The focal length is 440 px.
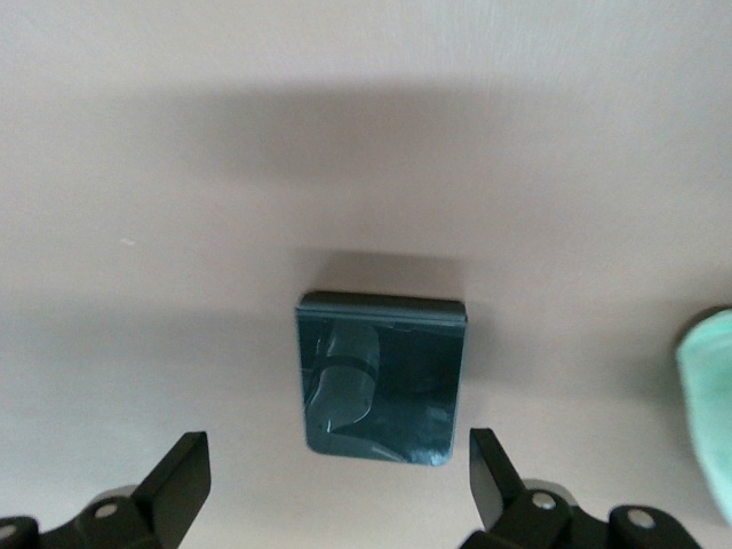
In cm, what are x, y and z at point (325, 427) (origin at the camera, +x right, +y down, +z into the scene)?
(-2.0, 7.1, 20.8)

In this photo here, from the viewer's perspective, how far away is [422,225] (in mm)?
179

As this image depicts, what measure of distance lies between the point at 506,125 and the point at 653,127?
5.0cm

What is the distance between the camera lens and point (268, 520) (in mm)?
272

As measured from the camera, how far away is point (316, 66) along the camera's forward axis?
0.159 metres

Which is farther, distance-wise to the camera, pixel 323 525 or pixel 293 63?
pixel 323 525

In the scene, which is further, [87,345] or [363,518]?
[363,518]

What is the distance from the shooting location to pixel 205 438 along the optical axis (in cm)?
14.8

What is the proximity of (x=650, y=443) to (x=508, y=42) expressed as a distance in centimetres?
19.0

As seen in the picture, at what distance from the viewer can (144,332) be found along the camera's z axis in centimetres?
22.2

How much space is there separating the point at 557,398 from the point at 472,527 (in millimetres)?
101

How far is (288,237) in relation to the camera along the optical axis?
0.621ft

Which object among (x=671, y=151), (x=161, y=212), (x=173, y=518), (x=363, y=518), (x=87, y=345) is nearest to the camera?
(x=173, y=518)

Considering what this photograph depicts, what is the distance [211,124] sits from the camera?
173mm

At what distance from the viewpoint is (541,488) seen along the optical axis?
0.107 meters

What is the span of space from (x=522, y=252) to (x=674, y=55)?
0.081 meters

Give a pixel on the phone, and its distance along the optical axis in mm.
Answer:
[384,378], 193 mm

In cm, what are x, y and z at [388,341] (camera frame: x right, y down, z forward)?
(0.8, 2.7, 18.5)
